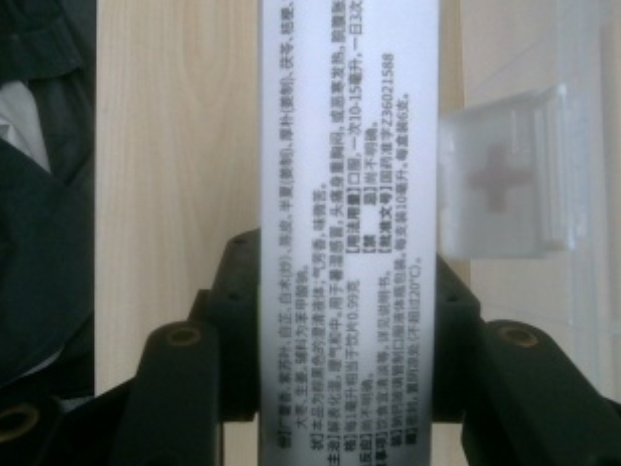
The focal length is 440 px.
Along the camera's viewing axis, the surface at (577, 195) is 0.167 metres out.
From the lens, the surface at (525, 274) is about 0.271 metres away.
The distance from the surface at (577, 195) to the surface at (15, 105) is 0.352 metres.
